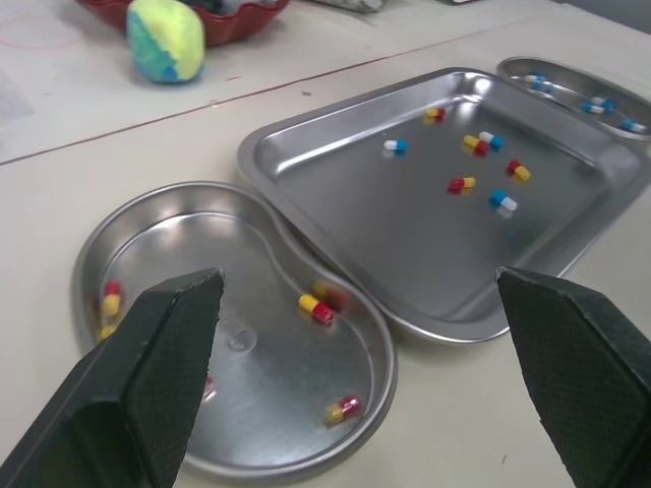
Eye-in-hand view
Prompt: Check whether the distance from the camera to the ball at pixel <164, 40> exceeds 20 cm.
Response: yes

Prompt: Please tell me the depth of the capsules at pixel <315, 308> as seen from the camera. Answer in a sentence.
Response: From the viewpoint of this photo, the capsules at pixel <315, 308> is 21.0 cm away.

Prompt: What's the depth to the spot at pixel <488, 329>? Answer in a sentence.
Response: The distance between the lens and the spot at pixel <488, 329> is 19.4 cm.

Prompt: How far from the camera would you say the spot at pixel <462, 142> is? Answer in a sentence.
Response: Seen from the camera, the spot at pixel <462, 142> lies at a depth of 35.5 cm.

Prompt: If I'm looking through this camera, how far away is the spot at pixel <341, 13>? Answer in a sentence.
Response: The spot at pixel <341, 13> appears at a camera distance of 54.2 cm.

